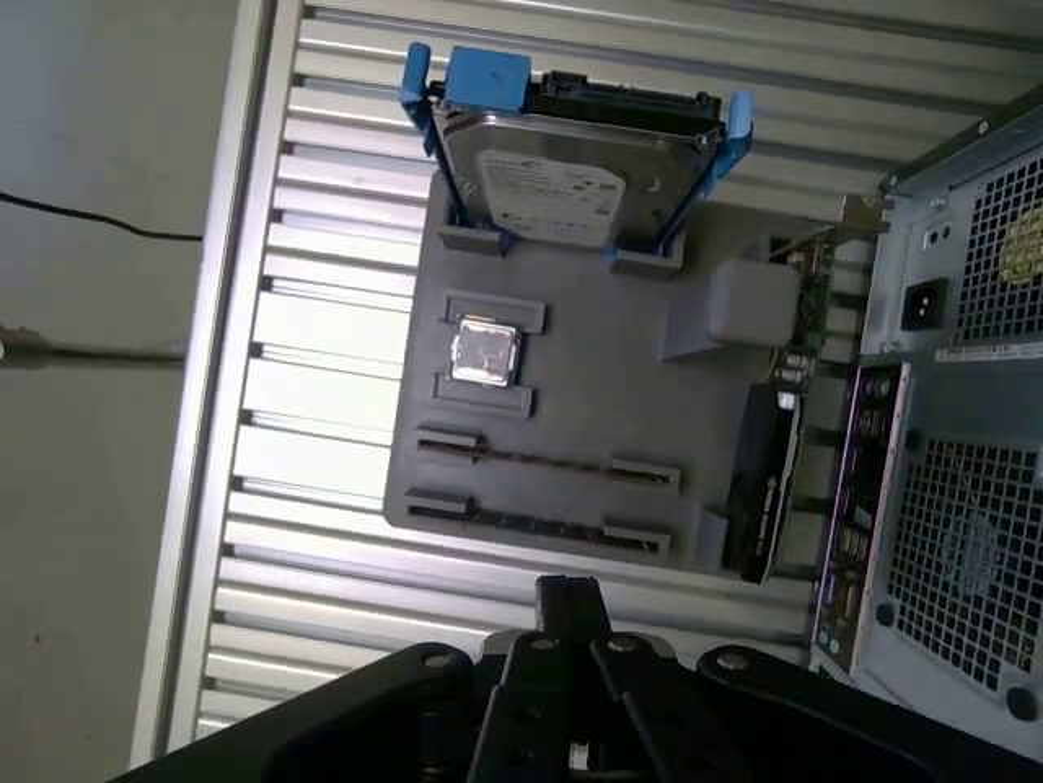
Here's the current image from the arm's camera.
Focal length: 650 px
What is the 3D position of the hard drive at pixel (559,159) relative to the camera, given as x, y, z in m with axes x right, y down, z forward?
Answer: (0.014, -0.089, 0.239)
Estimate the offset from the camera to the square silver CPU chip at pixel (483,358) in m, expressed along x right, y down, z forward.
Answer: (-0.021, -0.022, 0.351)
